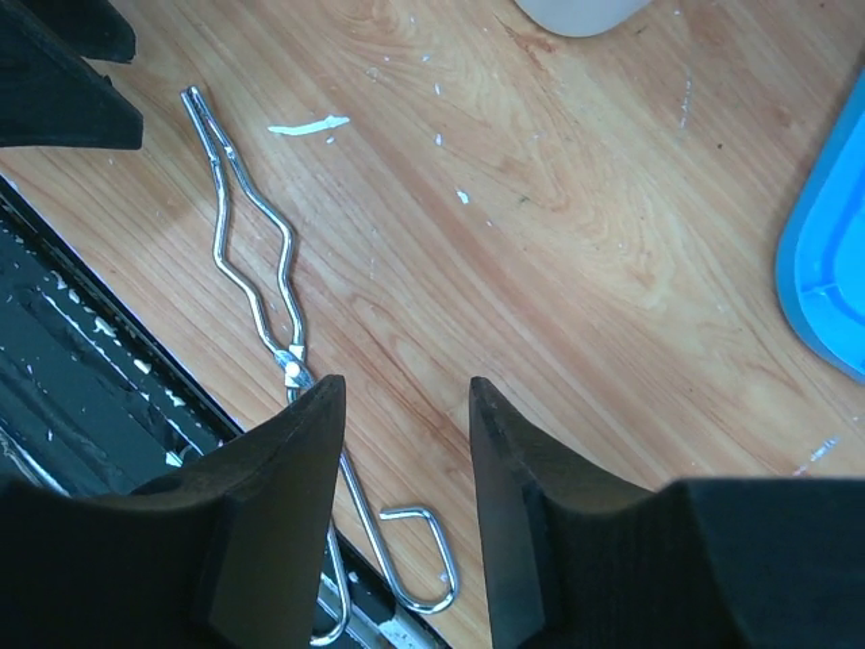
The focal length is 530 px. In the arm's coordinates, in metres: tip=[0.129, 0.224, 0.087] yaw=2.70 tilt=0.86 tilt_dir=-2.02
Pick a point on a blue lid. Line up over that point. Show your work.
Blue lid: at (821, 249)
Going straight down, the gripper lands at: (410, 366)
Offset right in the picture ≈ 0.172 m
Offset up in the picture ≈ 0.050 m
Picture right, in the arm's axes = (cos(yaw), sin(yaw)) = (cos(2.70), sin(2.70)) = (-0.904, 0.427)
Picture up, in the arm's axes = (-sin(yaw), cos(yaw)) = (-0.427, -0.904)
Move = offset right × picture right + offset up × picture up = 0.172 × (-0.904, 0.427) + 0.050 × (-0.427, -0.904) = (-0.177, 0.028) m
Target = tip + move = (0.129, 0.224) + (-0.177, 0.028) = (-0.048, 0.252) m
Length of the move = √((-0.177)² + 0.028²) = 0.179 m
Already lined up (within 0.02 m)? 0.179 ≥ 0.02, so no
